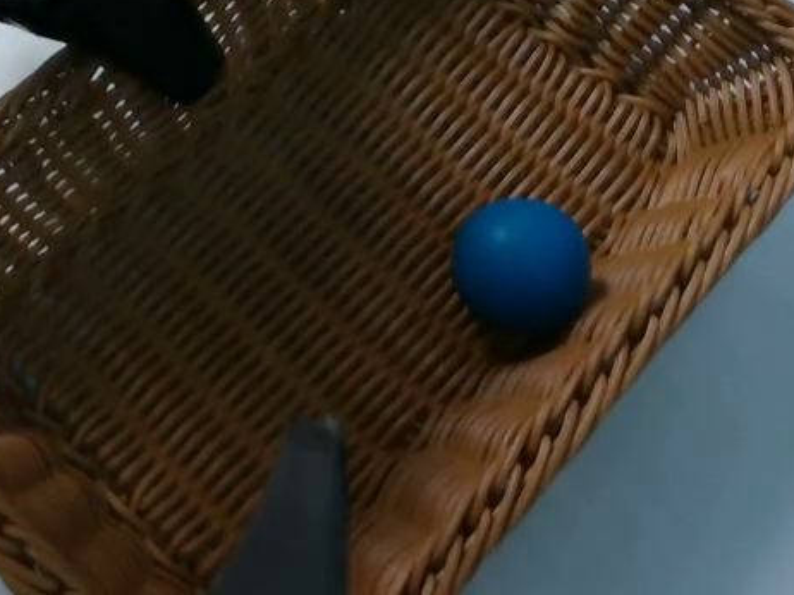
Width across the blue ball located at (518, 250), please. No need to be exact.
44 millimeters
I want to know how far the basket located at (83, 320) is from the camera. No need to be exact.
370 millimeters
